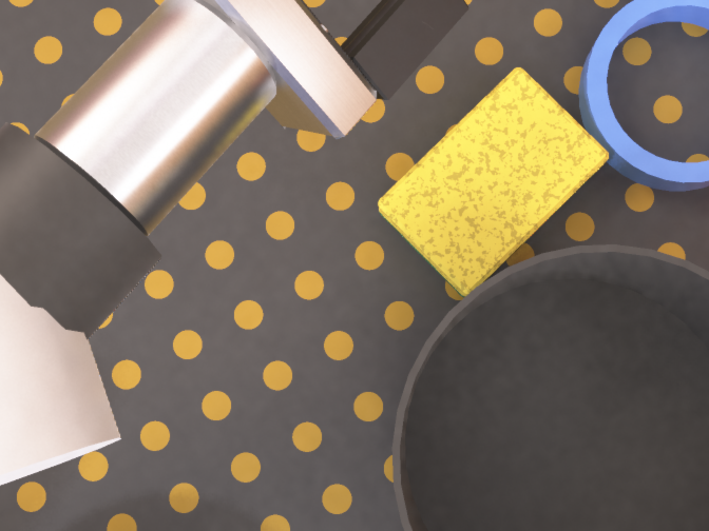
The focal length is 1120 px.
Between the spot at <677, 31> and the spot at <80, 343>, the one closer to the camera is the spot at <80, 343>.
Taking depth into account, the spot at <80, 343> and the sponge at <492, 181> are 22.1 cm apart.
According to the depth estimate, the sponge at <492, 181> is 51.8 cm from the camera.
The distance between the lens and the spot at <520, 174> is 51.8 cm.
